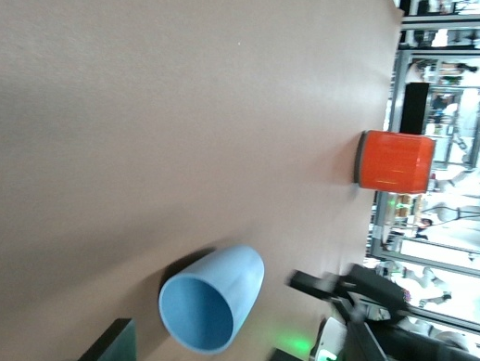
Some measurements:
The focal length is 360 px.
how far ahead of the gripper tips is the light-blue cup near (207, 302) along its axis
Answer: 20.0 cm
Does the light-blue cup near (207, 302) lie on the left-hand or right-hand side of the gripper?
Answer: Left
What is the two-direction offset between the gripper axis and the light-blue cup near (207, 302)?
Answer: 4.9 cm to the left, 5.4 cm down
